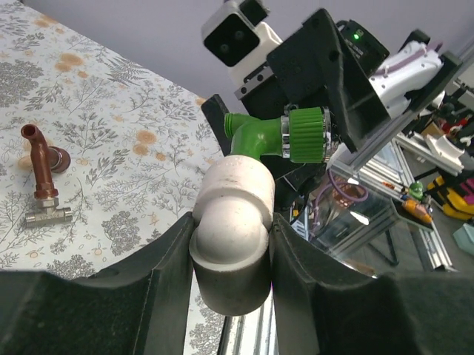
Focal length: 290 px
<question>Sweeping across the image from its right edge, which of the ribbed green knob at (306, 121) or the white fitting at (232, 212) would the gripper draw level with first?</question>
<answer>The ribbed green knob</answer>
<question>Turn this picture upside down. Is the white fitting then on the left or right of the ribbed green knob?</question>
<answer>Right</answer>
<question>With view-space z negative in front of the camera, would the white fitting or the ribbed green knob have a z of smaller magnitude? Answer the white fitting or the ribbed green knob.</question>
<answer>The white fitting</answer>
<question>When rendering a z-buffer whose values increase with distance from the camera, which has the smaller value, the ribbed green knob or the white fitting?</question>
<answer>The white fitting</answer>
